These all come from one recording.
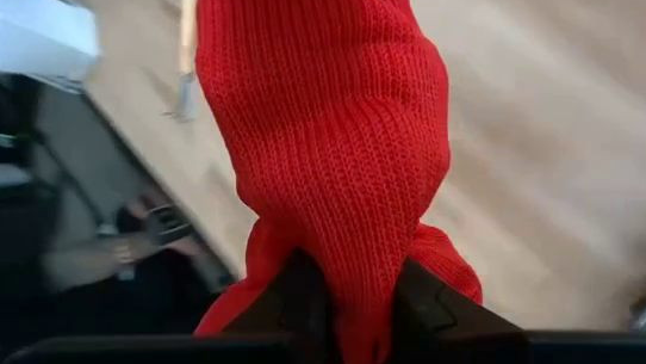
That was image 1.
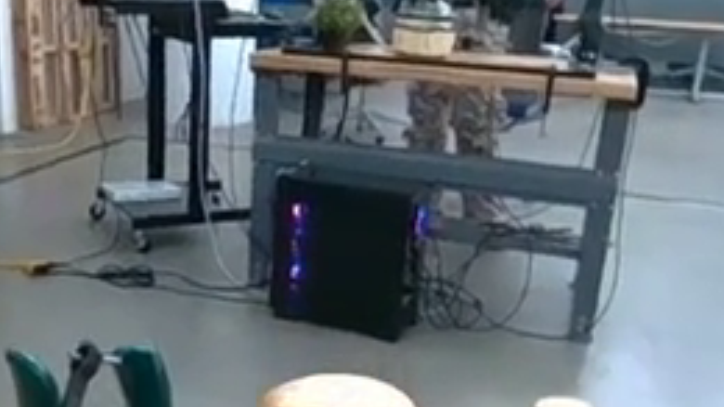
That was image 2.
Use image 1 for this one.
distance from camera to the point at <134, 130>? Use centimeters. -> The camera is 59.0 centimetres from the point at <134, 130>.
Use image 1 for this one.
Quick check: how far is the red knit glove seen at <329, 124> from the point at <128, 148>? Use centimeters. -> Straight line: 61.2 centimetres.
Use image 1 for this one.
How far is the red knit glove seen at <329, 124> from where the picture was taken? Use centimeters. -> Maybe 8.3 centimetres.
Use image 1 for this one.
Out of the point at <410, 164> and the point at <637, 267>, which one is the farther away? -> The point at <637, 267>, by depth.
